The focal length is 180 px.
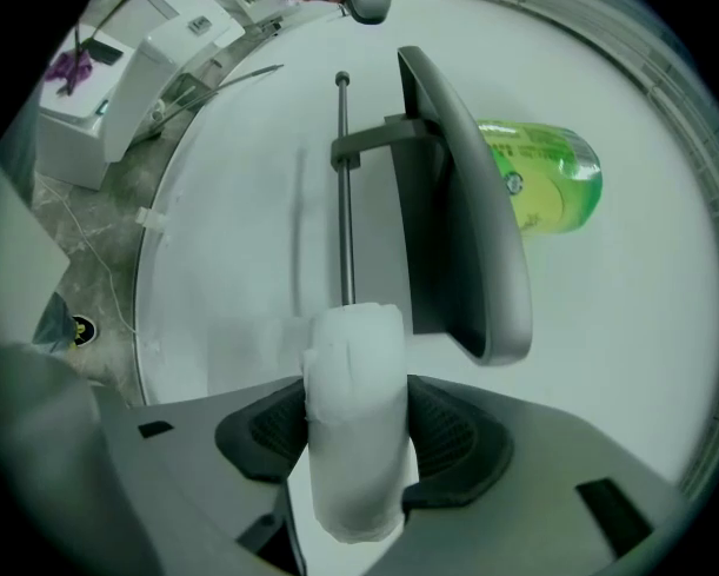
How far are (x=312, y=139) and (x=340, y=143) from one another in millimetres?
191

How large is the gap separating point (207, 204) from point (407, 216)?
16.66 inches

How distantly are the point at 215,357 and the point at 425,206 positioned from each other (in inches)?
14.53

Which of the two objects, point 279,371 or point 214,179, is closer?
point 279,371

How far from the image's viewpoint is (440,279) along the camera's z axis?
15.6 cm

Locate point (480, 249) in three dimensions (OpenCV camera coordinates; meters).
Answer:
(0.052, -0.017, 0.067)

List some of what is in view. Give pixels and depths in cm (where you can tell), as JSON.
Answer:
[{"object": "thin metal rod", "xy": [344, 191], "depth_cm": 10.2}, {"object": "old roll", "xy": [357, 462]}]

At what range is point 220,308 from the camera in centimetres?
24.6

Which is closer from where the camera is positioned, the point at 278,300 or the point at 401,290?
the point at 401,290

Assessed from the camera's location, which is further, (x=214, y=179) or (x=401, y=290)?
(x=214, y=179)

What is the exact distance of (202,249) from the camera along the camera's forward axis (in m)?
0.28

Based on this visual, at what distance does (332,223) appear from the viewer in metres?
0.20

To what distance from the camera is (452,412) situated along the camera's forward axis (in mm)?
48

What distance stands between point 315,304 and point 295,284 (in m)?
0.04

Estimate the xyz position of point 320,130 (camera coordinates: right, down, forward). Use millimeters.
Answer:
(-63, -254, 228)

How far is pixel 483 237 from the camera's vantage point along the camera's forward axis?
66 millimetres

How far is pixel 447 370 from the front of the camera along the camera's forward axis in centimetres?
14.4

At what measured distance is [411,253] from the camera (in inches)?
6.55
